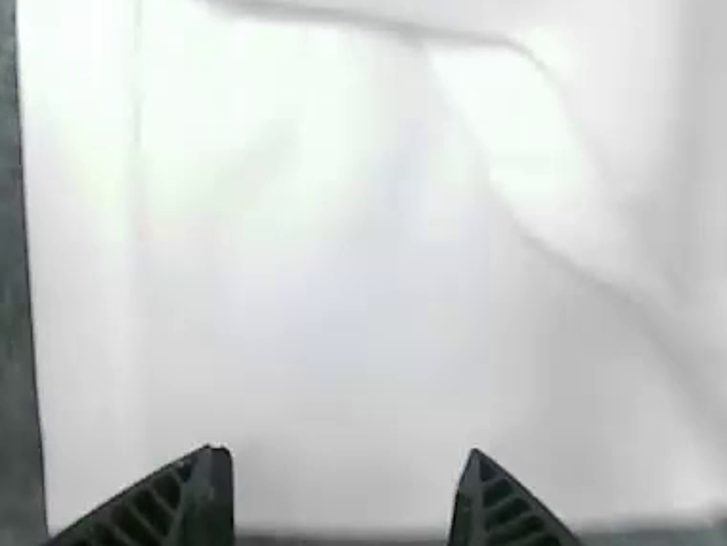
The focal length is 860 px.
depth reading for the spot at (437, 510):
0.14 metres.
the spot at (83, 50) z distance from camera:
0.13 metres.
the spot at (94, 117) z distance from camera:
0.13 metres.
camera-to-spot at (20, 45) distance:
0.12 metres.
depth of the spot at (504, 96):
0.14 metres.
